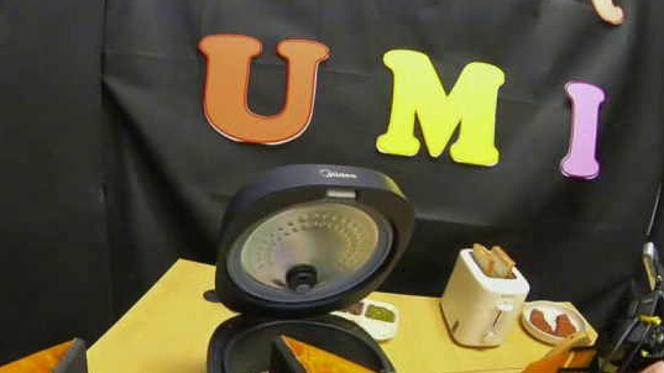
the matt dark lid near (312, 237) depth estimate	46 centimeters
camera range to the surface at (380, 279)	52 centimeters
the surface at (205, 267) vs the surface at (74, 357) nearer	the surface at (74, 357)
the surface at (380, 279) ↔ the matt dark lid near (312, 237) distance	13 centimeters
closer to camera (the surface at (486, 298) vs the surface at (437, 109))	the surface at (486, 298)
